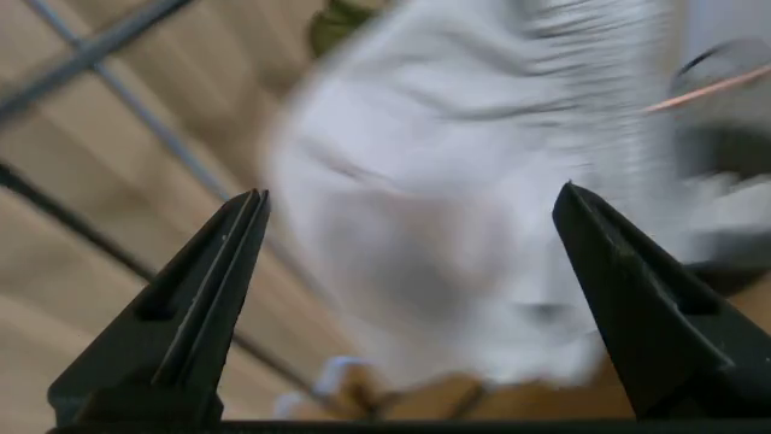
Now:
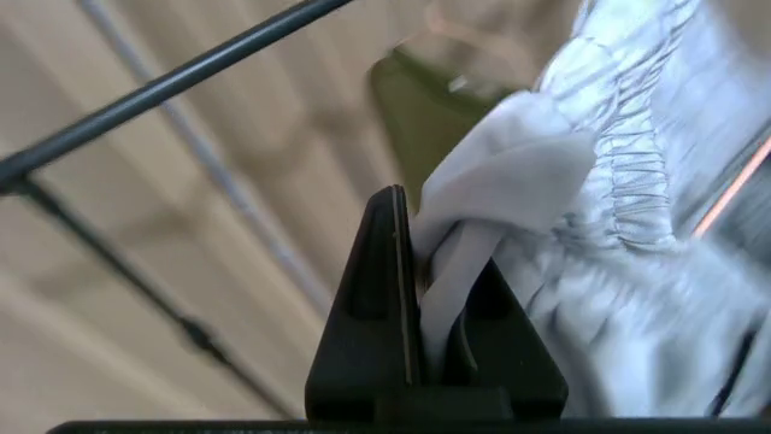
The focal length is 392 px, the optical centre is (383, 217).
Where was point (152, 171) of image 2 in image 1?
[102, 144]
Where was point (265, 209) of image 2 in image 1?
[224, 174]
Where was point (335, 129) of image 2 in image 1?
[284, 86]
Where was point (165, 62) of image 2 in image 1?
[98, 25]
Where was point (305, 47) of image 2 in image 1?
[243, 3]
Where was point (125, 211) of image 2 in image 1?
[79, 188]
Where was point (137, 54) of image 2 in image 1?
[67, 18]
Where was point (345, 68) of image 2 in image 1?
[286, 22]
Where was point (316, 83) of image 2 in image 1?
[259, 40]
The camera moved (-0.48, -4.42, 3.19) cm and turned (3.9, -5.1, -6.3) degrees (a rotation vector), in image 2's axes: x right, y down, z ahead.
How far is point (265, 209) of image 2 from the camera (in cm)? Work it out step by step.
Match in image 1: (224, 174)
Lens distortion: small
Without the rotation = (224, 174) rotated by (-3.9, 5.1, 6.3) degrees = (268, 187)
Shift in y = 187 − 209 = -22 px
Pixels from centre = 187 − 217 = -30 px
Depth = (focal length × move down − pixels from centre × move ahead) / shift = (392 × (-4.42) − (-30) × 3.19) / (-22) = (-1732.64 − (-95.7)) / (-22) = -1636.94 / (-22) = 74.4 cm
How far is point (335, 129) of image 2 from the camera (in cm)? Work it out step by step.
Match in image 1: (284, 86)
Lens distortion: small
Without the rotation = (284, 86) rotated by (-3.9, 5.1, 6.3) degrees = (335, 109)
Shift in y = 109 − 129 = -20 px
Pixels from centre = 109 − 217 = -108 px
Depth = (focal length × move down − pixels from centre × move ahead) / shift = (392 × (-4.42) − (-108) × 3.19) / (-20) = (-1732.64 − (-344.52)) / (-20) = -1388.12 / (-20) = 69.4 cm
